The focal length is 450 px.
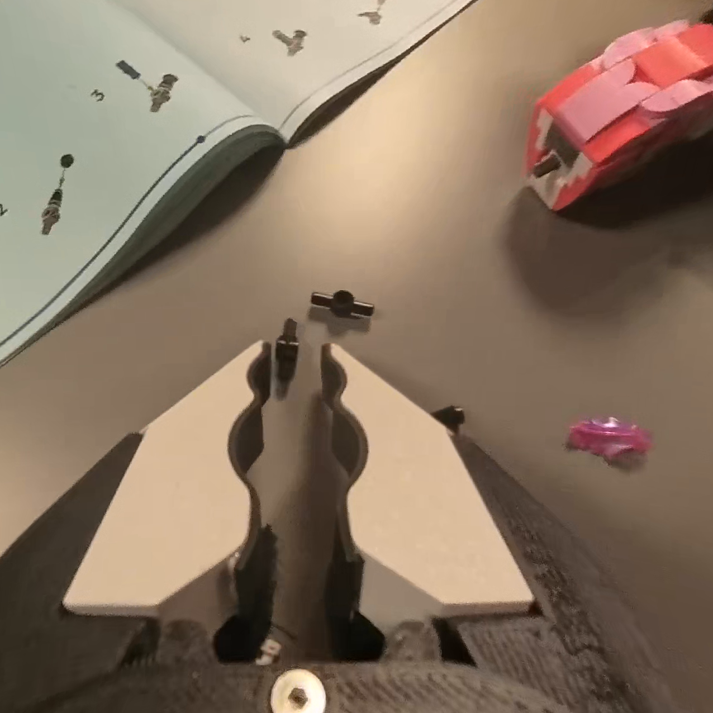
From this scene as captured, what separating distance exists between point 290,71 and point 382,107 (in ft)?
0.143

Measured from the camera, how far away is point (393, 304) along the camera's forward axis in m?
0.177

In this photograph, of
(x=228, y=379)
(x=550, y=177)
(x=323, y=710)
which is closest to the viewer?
(x=323, y=710)

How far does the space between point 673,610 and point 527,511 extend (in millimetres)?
111

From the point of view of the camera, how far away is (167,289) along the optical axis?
166mm

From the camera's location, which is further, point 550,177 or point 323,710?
point 550,177

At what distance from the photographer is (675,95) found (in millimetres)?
162

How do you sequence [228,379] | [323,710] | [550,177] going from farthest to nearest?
[550,177] → [228,379] → [323,710]

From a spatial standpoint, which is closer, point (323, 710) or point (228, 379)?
point (323, 710)

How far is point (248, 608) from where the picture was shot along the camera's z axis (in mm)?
128

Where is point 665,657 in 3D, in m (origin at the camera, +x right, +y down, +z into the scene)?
(0.093, 0.092, 0.143)

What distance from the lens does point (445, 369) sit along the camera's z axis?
170 mm

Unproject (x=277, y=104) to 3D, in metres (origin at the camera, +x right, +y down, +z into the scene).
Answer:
(-0.036, -0.108, 0.201)

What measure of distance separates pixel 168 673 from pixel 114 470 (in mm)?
43

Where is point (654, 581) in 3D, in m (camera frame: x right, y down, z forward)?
(0.094, 0.073, 0.151)

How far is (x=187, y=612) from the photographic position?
0.059 m

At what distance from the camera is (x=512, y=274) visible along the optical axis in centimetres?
19.0

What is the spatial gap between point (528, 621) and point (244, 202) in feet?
0.568

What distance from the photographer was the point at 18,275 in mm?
155

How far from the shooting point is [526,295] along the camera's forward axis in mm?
188

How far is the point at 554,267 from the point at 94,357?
18.0cm

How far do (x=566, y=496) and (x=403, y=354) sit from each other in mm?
73
